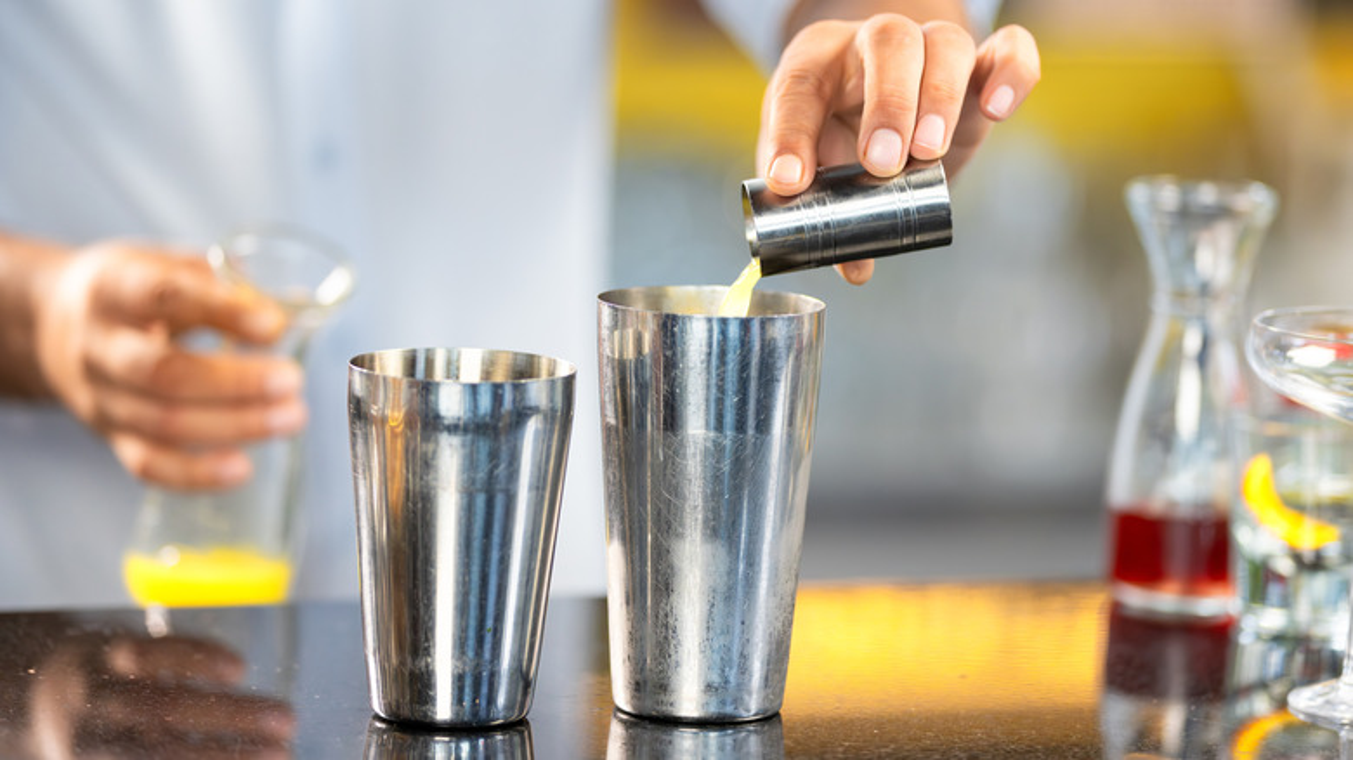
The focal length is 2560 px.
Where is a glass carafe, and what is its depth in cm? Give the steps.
Position in the image: (1183, 396)
Edges: (1163, 611), (1204, 184)
Span in the image = √((1204 - 1163)² + (611 - 184)²) = 429 px
Real span ≈ 18.5 cm
Depth = focal length × real span / span in the image = 2560 × 18.5 / 429 = 110.4 cm
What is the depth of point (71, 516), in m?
1.43
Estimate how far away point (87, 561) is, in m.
1.44
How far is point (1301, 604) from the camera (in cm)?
102.6
